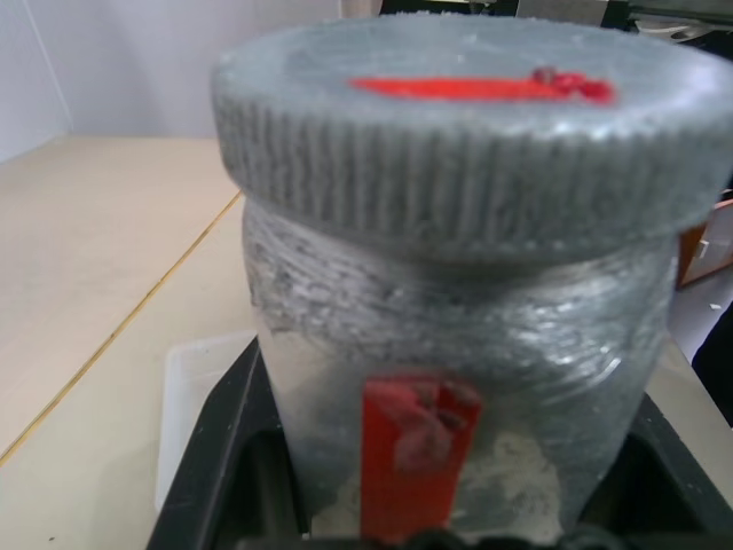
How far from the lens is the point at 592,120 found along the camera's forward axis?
0.042 meters

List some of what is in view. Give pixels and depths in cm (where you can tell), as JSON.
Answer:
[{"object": "red-marked label", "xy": [415, 440]}, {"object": "grey ribbed lid", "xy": [470, 127], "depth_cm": 4.2}]

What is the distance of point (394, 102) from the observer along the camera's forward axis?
45 millimetres

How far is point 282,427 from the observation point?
0.061 m

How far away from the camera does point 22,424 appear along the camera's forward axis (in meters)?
0.249

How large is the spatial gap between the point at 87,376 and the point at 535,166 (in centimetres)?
30.8

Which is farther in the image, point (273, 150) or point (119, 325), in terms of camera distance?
point (119, 325)

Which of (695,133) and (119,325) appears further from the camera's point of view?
(119,325)

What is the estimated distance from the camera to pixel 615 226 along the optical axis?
0.046 meters

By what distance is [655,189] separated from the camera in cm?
4.5

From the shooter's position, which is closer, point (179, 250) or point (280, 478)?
point (280, 478)

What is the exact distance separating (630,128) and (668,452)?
0.045 m

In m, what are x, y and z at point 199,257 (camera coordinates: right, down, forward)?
(-0.141, -0.017, 0.383)

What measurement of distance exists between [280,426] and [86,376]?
0.272 m

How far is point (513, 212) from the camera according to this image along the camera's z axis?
0.045 m

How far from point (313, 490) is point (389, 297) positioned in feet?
0.100

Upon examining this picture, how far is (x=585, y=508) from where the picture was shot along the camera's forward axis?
2.56 inches

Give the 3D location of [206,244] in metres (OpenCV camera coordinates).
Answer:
(-0.141, -0.029, 0.400)
